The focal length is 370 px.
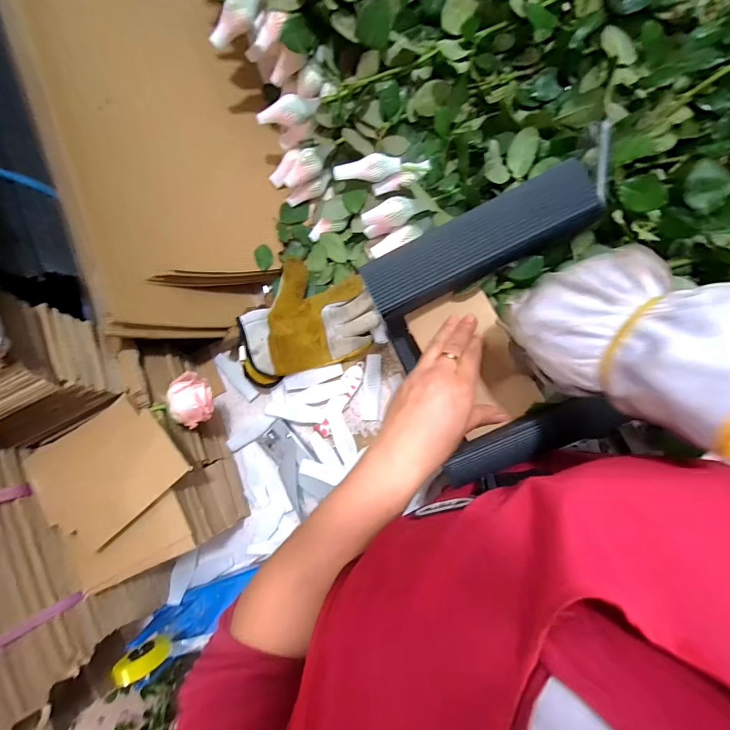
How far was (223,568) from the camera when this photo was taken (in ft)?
1.766

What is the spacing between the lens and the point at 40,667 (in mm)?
358

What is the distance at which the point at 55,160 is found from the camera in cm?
40.8

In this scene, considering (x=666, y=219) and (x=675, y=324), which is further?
(x=666, y=219)

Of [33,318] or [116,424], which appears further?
[116,424]

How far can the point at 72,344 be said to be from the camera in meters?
0.377

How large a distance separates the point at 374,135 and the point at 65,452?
21.31 inches

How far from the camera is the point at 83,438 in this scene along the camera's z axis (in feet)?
1.338

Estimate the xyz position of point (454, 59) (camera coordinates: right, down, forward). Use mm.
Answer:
(107, -366, 445)

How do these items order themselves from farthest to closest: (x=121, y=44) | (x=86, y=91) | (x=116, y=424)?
(x=121, y=44)
(x=86, y=91)
(x=116, y=424)

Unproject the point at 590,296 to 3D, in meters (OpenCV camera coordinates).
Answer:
(0.141, -0.043, 0.233)

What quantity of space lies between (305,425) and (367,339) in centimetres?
15.7

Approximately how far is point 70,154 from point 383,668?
56.7 cm

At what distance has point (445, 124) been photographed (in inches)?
19.20

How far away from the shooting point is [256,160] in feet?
2.033

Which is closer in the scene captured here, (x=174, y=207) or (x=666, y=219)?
(x=666, y=219)

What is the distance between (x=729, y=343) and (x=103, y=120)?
64.8 centimetres

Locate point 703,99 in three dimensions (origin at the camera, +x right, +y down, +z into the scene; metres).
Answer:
(0.395, -0.310, 0.434)

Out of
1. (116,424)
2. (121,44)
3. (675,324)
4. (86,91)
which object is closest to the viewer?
(675,324)

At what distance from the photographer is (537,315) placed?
0.830 feet

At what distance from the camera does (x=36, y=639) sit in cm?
36.4

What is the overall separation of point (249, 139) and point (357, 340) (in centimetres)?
38.6

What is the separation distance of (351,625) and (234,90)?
0.713m
